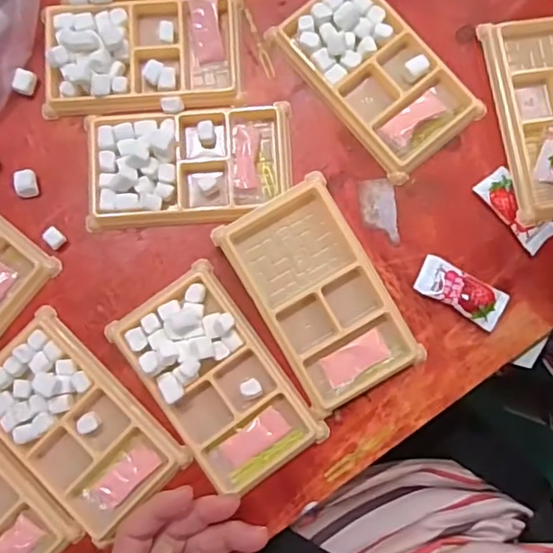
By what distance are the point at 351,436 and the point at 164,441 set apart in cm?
11.9

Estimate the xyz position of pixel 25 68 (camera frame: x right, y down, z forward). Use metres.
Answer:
(-0.173, -0.144, 0.399)

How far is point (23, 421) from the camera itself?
0.364 m

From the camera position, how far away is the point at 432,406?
0.369m

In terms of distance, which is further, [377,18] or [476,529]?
[377,18]

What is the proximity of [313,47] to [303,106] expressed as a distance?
0.127 ft

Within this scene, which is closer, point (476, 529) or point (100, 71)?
point (476, 529)

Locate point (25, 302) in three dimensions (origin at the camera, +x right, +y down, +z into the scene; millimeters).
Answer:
(-166, 17, 383)

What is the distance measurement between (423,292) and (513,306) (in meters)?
0.060

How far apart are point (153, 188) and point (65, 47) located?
0.378 ft

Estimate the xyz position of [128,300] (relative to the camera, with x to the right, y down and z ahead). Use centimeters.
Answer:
(-9.7, 1.6, 38.1)

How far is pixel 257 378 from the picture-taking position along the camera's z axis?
38.0cm

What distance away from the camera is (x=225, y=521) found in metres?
0.342

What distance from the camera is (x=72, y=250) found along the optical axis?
1.269ft

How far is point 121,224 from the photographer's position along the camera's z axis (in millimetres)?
383

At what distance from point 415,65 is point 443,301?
15.6 cm

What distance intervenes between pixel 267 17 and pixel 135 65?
3.86 inches

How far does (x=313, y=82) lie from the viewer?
38.9 cm

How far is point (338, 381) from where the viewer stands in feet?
1.200

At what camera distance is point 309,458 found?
0.367 m
